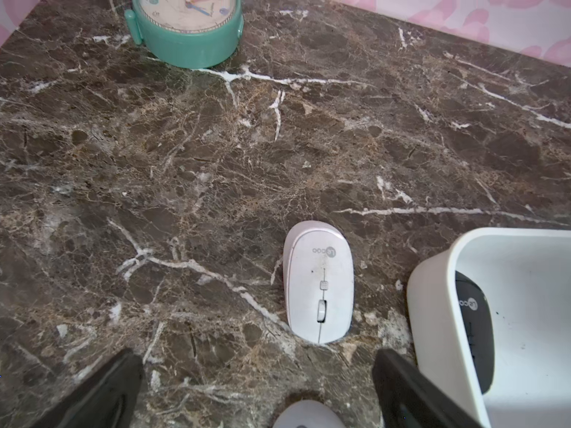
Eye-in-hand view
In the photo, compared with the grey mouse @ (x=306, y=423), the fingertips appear higher.
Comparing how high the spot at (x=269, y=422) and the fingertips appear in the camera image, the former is lower.
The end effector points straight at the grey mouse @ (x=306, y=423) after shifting 1 in right and 4 in down.
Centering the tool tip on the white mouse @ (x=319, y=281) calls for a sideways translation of 2 in right.
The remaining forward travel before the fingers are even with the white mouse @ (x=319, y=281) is 4 in.
